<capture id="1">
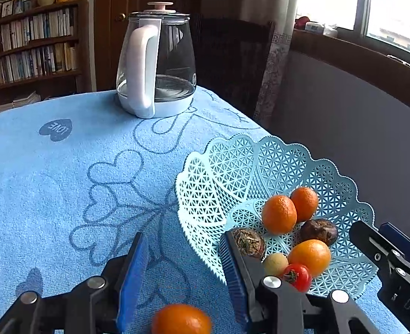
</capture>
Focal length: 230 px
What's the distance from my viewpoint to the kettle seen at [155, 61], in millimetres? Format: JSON {"answer_mm": 333}
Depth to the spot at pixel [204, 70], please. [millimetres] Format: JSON {"answer_mm": 1314}
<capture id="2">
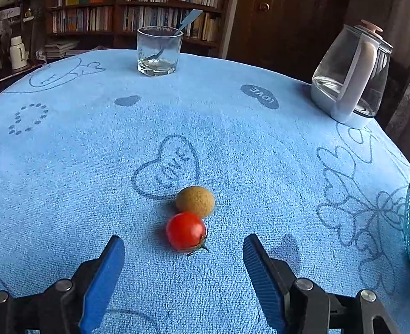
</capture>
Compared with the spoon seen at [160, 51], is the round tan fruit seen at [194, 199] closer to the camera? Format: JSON {"answer": true}
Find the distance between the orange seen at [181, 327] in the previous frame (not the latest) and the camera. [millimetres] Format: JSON {"answer_mm": 115}
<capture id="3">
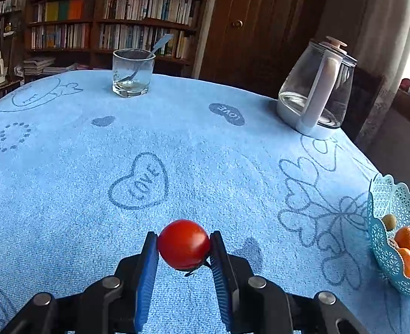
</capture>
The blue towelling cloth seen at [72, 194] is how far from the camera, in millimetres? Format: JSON {"answer_mm": 191}
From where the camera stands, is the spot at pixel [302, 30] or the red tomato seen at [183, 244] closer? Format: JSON {"answer": "red tomato seen at [183, 244]"}
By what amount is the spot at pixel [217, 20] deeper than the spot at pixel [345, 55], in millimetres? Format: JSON {"answer_mm": 1205}
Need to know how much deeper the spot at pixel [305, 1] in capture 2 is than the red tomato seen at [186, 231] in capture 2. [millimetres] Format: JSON {"answer_mm": 1150}
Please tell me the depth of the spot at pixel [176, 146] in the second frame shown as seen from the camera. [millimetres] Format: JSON {"answer_mm": 231}
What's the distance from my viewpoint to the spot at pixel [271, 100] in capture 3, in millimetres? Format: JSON {"answer_mm": 528}
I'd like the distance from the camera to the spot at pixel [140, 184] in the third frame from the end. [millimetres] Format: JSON {"answer_mm": 260}
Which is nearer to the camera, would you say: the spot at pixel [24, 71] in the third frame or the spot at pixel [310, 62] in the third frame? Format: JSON {"answer": "spot at pixel [310, 62] in the third frame"}
